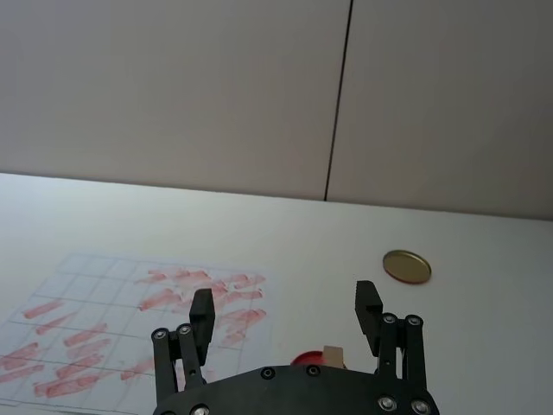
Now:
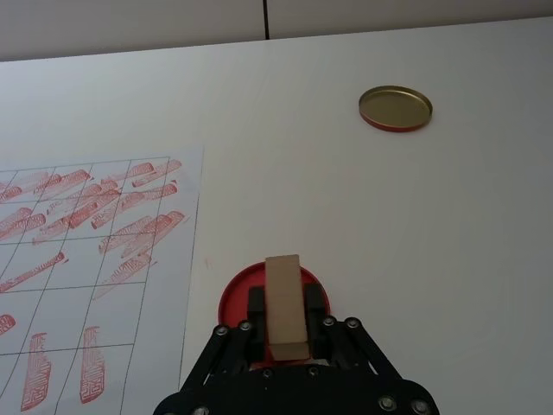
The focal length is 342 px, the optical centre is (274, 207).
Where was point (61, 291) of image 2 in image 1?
hidden
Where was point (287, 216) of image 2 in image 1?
[330, 326]
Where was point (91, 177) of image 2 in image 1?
[208, 277]
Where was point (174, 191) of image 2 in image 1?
[260, 296]
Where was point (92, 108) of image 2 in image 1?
[209, 230]
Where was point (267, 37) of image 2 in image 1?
[325, 199]
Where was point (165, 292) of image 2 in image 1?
[253, 358]
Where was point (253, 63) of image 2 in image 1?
[315, 218]
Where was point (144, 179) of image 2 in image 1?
[242, 284]
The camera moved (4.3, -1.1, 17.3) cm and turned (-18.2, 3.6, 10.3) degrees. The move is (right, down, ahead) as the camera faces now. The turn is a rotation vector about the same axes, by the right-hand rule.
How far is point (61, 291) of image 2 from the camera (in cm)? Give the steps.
In image 1: hidden, so can't triangulate
Depth ≈ 22.3 cm
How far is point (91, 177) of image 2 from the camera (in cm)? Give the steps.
In image 1: (208, 277)
Lens distortion: small
Corrected for the turn = (208, 277) rotated by (18.2, -3.6, -10.3) degrees = (191, 181)
Parallax in x = 191 - 91 = 100 px
Pixels from centre = 191 - 274 = -83 px
Depth = (focal length · move right - pixels from centre · move ahead) / parallax = (342 · 4.3 - (-83) · 17.3) / 100 = (1470.6 - (-1435.9)) / 100 = 2906.5 / 100 = 29.1 cm
